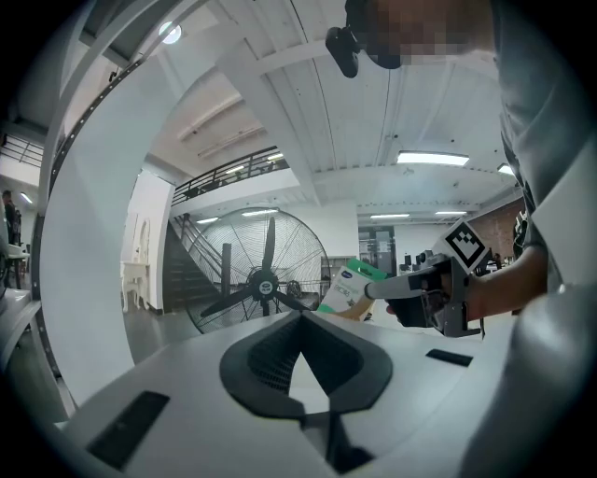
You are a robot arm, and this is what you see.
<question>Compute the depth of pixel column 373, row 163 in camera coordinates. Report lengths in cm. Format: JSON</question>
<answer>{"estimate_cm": 223.7}</answer>
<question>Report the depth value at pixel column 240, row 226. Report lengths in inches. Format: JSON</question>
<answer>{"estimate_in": 26.7}</answer>
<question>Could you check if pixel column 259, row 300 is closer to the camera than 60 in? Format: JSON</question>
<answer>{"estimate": true}</answer>
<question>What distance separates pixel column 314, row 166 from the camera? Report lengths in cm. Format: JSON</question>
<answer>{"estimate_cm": 253.6}</answer>
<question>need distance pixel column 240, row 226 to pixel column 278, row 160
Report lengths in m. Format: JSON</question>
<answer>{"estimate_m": 3.017}</answer>
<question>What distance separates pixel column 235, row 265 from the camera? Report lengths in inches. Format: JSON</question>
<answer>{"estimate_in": 25.7}</answer>
